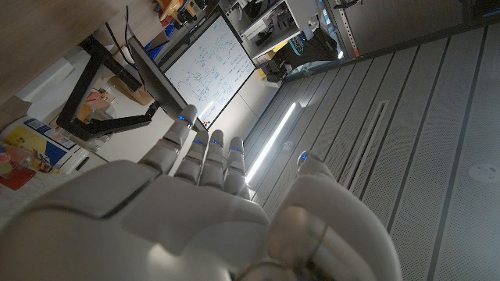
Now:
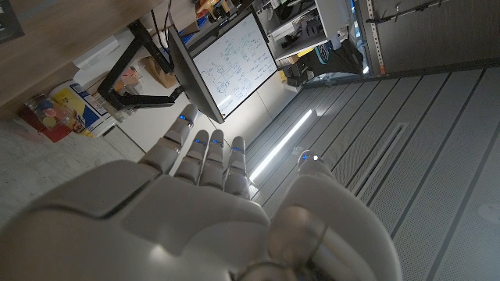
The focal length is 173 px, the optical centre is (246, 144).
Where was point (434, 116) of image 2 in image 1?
[412, 89]
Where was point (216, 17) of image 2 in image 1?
[182, 22]
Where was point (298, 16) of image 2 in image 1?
[267, 11]
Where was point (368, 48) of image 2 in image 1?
[339, 33]
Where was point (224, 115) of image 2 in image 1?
[209, 123]
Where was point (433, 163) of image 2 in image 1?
[419, 135]
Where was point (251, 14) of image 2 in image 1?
[220, 16]
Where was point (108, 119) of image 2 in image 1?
[77, 151]
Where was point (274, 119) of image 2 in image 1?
[260, 118]
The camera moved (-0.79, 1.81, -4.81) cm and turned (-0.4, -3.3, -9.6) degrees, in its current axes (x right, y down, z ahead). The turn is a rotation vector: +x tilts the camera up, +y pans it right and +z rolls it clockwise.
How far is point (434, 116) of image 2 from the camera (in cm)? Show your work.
Same point in image 1: (412, 89)
Lens distortion: small
With the camera's turn undone = (412, 89) rotated by (0.4, 3.3, 9.6) degrees = (440, 115)
Disparity in x = 440 - 434 = 6 px, too small to triangulate
Estimated depth ~ 150.5 cm
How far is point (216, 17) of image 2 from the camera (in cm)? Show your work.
Same point in image 1: (182, 22)
Lens distortion: small, but non-square pixels can throw off triangulation
Estimated depth ~ 77.4 cm
